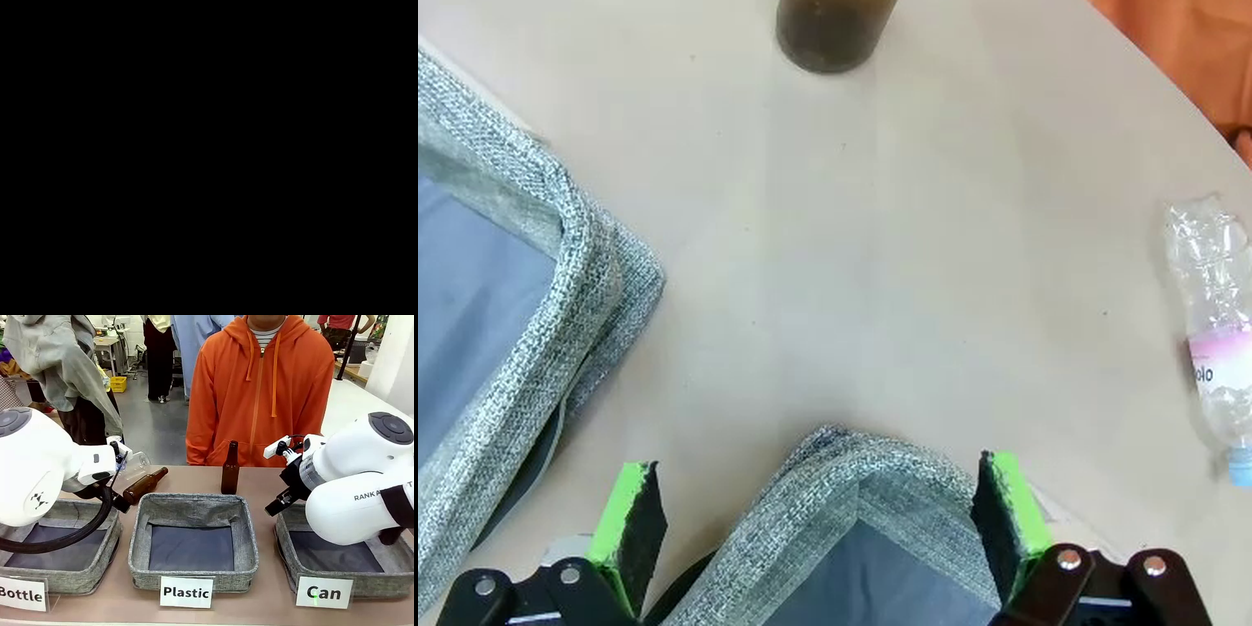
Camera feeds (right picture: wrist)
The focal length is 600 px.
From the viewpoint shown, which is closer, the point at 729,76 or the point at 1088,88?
the point at 729,76

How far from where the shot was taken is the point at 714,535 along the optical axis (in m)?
0.250

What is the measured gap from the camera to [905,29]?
0.303 meters

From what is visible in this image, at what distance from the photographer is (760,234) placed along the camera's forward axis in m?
0.272

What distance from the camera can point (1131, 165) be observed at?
322mm

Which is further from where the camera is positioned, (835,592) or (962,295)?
(962,295)

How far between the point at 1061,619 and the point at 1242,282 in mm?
331

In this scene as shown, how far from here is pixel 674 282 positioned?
0.857 feet

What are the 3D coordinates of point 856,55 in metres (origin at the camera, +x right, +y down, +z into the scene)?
(0.012, -0.127, 0.275)

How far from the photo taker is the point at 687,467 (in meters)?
0.252

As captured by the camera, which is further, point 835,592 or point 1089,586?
point 835,592

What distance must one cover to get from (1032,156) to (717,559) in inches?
10.06

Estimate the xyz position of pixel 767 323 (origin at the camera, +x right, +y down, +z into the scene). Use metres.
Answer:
(-0.030, 0.005, 0.267)

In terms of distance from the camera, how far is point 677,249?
0.263 m

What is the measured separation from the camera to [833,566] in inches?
9.89

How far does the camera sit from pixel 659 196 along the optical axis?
26.4 centimetres

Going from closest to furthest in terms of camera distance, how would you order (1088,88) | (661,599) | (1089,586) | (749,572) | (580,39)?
(1089,586), (749,572), (661,599), (580,39), (1088,88)

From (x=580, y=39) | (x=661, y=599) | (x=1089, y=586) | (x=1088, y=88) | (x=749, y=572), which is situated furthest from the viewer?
(x=1088, y=88)

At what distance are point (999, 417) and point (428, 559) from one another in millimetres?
253

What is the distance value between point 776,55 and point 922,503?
0.754 ft

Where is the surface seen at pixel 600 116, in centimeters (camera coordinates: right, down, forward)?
(-11.4, -9.6, 26.3)

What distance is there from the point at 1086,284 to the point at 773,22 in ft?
0.718

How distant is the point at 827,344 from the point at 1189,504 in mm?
244
